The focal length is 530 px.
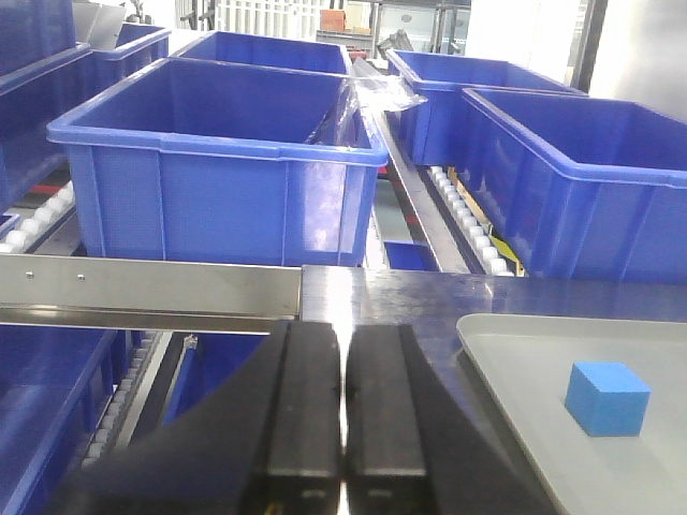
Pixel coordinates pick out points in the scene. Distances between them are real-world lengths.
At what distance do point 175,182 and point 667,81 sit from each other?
1073 millimetres

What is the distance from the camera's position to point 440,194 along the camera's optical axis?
3.199 feet

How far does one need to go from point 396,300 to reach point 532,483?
0.749ft

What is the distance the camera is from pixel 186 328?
0.62 metres

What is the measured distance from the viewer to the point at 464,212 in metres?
0.88

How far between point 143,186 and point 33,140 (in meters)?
0.32

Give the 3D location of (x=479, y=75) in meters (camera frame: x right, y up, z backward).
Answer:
(0.376, 0.405, -1.371)

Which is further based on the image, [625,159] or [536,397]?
[625,159]

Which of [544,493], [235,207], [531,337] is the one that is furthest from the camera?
[235,207]

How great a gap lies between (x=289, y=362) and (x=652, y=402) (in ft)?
1.26

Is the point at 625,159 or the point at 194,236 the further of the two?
the point at 625,159

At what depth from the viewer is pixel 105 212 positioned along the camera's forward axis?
579mm

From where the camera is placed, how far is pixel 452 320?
49.2 cm

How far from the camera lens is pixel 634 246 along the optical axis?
624mm

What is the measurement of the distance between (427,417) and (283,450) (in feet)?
0.08

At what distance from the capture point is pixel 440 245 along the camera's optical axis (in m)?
0.69

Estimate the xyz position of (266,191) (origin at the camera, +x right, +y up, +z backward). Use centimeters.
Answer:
(-7.1, 4.6, -57.5)

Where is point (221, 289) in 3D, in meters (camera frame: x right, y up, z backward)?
(-0.128, -0.064, -0.615)

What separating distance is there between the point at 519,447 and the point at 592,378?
6.6cm

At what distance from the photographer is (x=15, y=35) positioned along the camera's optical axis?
2.392ft

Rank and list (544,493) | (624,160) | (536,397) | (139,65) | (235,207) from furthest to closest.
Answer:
(139,65), (624,160), (235,207), (536,397), (544,493)

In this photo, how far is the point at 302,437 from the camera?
0.08 meters

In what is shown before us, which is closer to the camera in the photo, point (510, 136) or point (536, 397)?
point (536, 397)
